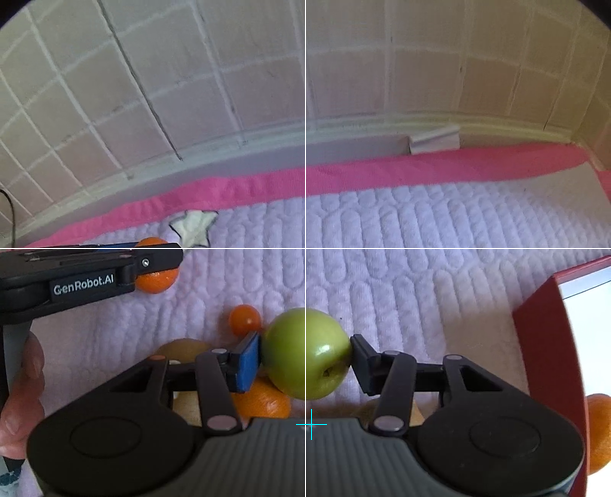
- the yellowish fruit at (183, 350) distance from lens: 0.151 m
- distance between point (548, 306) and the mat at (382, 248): 0.128 m
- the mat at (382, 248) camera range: 0.207 m
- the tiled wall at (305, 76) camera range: 0.208 m
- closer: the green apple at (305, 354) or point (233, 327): the green apple at (305, 354)
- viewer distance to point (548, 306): 0.122 m
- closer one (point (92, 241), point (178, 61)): point (178, 61)
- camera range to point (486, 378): 0.067 m
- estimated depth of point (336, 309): 0.190 m
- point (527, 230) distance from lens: 0.192 m
